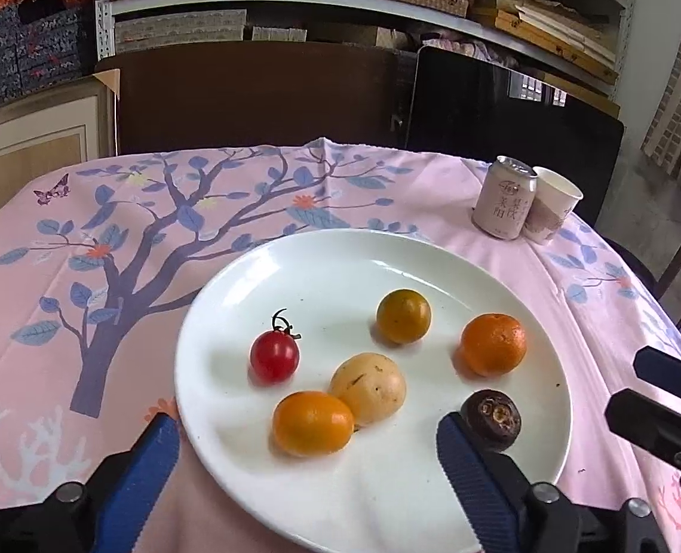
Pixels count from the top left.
[INFO] pixel (190, 290) z-depth: 27.5 centimeters.
[INFO] line length pixel (283, 215) to pixel (129, 257): 16.3 centimeters.
[INFO] pixel (382, 114) depth estimate: 106.9 centimeters.
